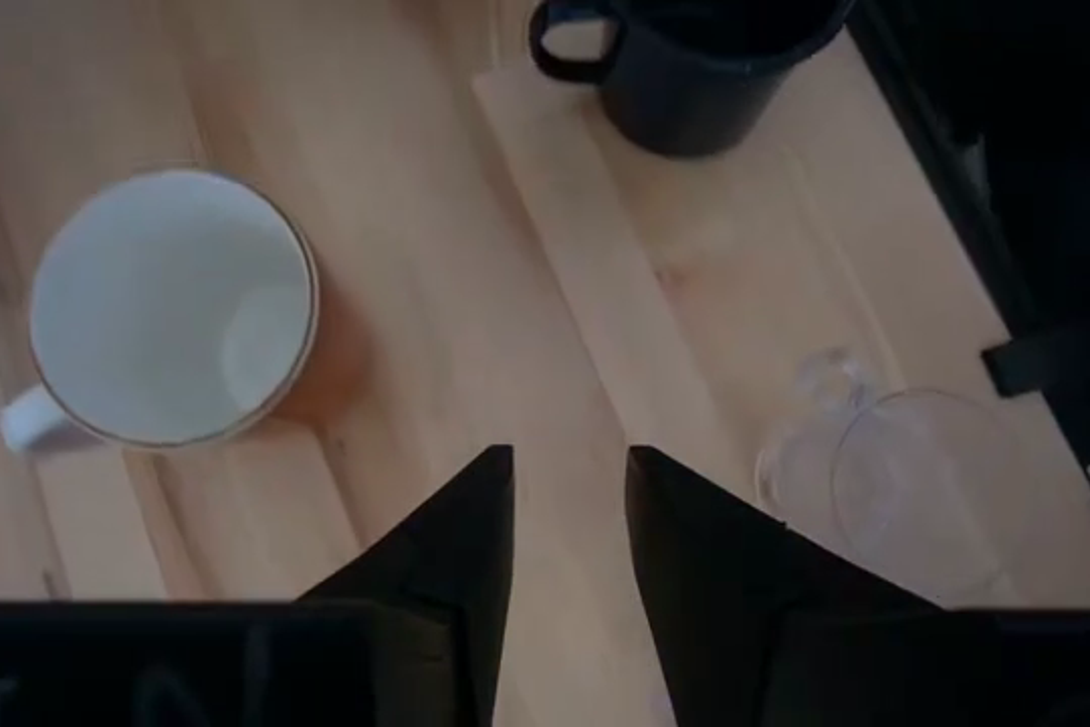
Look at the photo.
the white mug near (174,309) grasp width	3.6 in
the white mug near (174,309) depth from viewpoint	8.2 in
